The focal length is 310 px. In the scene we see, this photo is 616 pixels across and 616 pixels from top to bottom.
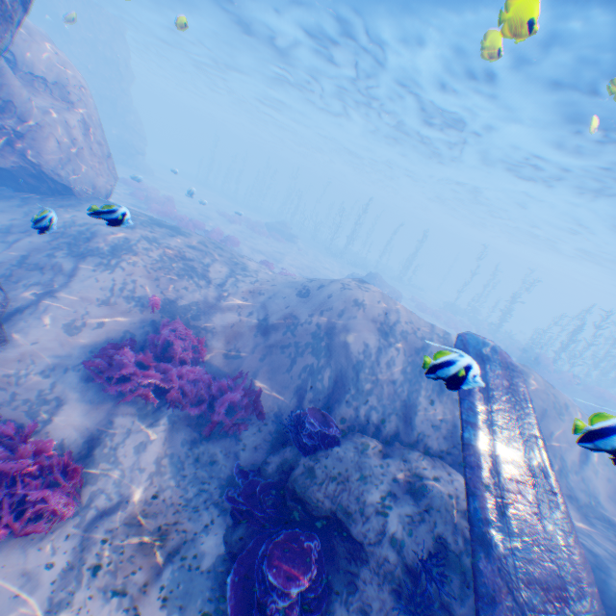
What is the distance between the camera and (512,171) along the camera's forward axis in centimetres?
2244

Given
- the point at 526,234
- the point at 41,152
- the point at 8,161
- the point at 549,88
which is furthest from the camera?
the point at 526,234

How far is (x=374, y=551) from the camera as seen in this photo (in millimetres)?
4945

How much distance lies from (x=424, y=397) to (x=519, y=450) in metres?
2.46

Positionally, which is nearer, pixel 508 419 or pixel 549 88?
pixel 508 419

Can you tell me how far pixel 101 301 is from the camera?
23.7 ft

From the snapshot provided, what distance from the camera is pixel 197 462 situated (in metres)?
5.92

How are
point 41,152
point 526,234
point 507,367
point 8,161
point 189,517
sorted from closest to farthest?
point 189,517 → point 507,367 → point 8,161 → point 41,152 → point 526,234

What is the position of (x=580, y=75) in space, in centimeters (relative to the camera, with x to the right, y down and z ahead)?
(973, -829, 1098)

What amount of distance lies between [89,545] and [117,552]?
1.29 feet

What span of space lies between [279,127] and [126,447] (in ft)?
170

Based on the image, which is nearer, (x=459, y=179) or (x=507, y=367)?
(x=507, y=367)

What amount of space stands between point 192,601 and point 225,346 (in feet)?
15.8

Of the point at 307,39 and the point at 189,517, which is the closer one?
the point at 189,517

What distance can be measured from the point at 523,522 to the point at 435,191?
140ft

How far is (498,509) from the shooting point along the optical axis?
4785 millimetres

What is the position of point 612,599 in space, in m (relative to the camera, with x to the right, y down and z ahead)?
(5.09, 4.86, 5.14)

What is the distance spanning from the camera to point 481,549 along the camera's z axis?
4395 mm

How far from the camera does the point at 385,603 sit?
4.67 m

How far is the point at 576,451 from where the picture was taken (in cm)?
786

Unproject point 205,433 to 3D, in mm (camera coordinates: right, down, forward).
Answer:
(-2075, 2542, 6234)

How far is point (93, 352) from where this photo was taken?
6.45 meters

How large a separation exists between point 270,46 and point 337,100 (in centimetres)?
641
